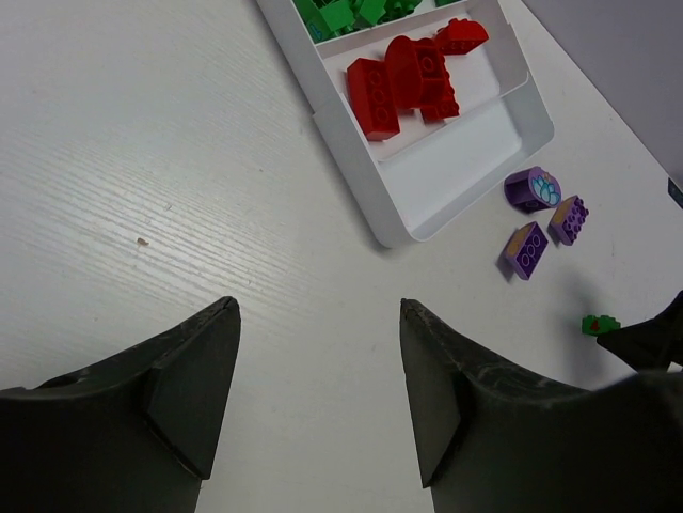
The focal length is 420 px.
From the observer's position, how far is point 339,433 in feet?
1.09

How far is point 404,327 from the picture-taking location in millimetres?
136

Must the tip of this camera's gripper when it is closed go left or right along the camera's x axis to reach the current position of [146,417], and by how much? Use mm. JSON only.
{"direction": "left", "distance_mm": 29}

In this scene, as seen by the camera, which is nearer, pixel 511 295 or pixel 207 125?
pixel 207 125

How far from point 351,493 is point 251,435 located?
10.2 centimetres

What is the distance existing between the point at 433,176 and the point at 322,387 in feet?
0.75

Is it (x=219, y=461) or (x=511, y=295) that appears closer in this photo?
(x=219, y=461)

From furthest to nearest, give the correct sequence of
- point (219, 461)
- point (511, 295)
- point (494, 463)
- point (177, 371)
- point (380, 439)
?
1. point (511, 295)
2. point (380, 439)
3. point (219, 461)
4. point (177, 371)
5. point (494, 463)

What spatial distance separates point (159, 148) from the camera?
0.924ft

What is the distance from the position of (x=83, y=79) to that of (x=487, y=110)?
398mm

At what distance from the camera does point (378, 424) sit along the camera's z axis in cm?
35.1

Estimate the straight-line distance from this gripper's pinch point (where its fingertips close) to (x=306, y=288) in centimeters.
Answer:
18.1

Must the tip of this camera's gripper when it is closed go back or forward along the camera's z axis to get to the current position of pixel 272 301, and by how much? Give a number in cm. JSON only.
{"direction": "forward", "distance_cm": 16.4}

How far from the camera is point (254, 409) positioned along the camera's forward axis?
297 mm

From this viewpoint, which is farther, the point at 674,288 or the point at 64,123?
the point at 674,288

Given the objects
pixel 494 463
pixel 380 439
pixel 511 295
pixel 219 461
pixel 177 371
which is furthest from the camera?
pixel 511 295

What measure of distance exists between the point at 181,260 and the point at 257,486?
0.17 metres

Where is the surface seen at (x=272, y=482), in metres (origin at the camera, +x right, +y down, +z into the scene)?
(-0.044, 0.159, 0.298)

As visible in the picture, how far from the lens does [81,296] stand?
0.25m

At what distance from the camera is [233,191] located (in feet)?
1.00

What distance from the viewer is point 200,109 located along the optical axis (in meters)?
0.30

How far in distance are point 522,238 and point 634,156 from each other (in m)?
0.39

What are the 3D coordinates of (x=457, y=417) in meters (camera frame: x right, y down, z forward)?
(0.023, 0.029, 0.078)

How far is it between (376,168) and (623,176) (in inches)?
20.86

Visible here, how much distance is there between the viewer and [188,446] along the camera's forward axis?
0.10 meters

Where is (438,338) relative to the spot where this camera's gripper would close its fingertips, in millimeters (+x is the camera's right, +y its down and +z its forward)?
(31, 2, -47)

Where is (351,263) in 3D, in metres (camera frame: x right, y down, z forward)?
(0.015, 0.002, 0.355)
